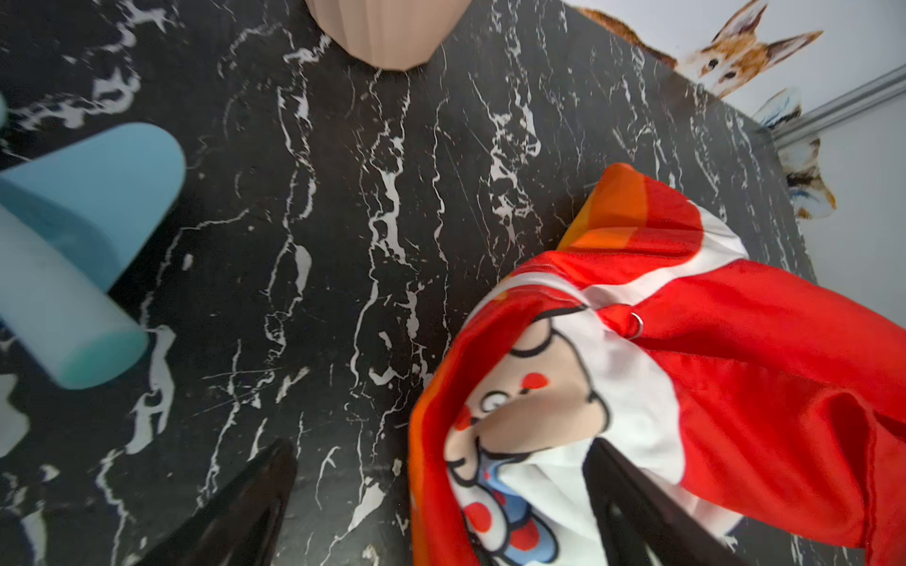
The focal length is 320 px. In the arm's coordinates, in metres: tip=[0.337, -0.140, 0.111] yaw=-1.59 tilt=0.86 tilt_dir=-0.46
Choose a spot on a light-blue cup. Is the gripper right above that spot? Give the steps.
Light-blue cup: at (73, 245)
Going straight down, the gripper lands at: (367, 418)
Offset right in the picture ≈ -0.135 m
Offset up in the picture ≈ 0.072 m
Picture right, in the arm's axes = (cos(yaw), sin(yaw)) = (cos(-1.59), sin(-1.59)) = (-0.019, -1.000)
Picture up, in the arm's axes = (-sin(yaw), cos(yaw)) = (1.000, -0.019)
Move = offset right * picture right + offset up * picture up = -0.135 * (-0.019, -1.000) + 0.072 * (1.000, -0.019) = (0.075, 0.134) m
Goal = tip + move = (0.337, -0.140) + (0.075, 0.134) = (0.412, -0.006) m
Distance to move = sqrt(0.075^2 + 0.134^2) = 0.154 m
Lined up (within 0.02 m)? 0.154 >= 0.02, so no
